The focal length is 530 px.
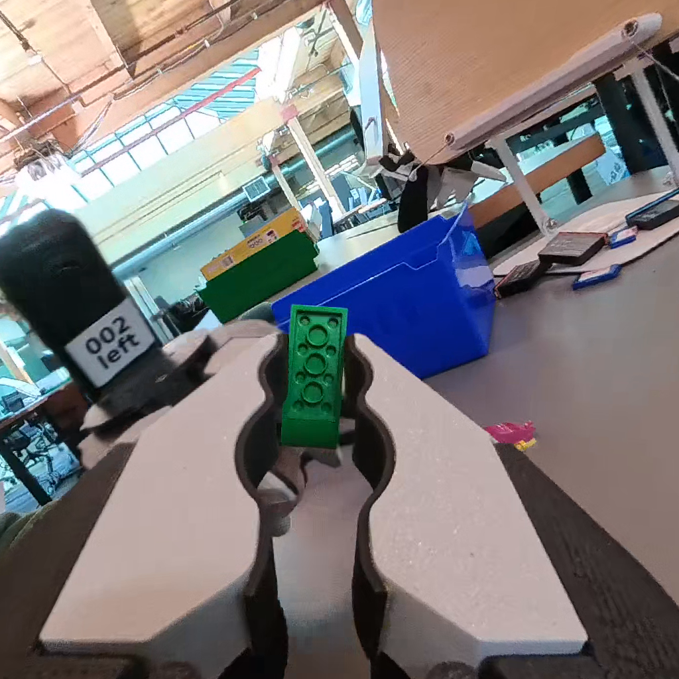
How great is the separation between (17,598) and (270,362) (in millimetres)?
67

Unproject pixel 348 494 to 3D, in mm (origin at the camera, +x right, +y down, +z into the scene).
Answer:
(6, 108, 353)

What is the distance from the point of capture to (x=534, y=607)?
66mm

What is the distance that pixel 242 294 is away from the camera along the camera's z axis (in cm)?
125.2

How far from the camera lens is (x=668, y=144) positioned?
53.9 centimetres

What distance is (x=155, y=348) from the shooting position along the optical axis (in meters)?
0.283

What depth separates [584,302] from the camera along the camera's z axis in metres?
0.452

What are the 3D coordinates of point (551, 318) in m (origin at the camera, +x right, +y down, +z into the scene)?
(0.177, -0.013, 0.458)

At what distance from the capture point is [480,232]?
78.9cm

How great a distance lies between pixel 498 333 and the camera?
487 millimetres

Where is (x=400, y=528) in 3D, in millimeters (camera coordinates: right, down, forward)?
(9, 28, 77)

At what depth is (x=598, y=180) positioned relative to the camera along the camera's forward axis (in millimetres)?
1924

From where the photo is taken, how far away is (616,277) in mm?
466
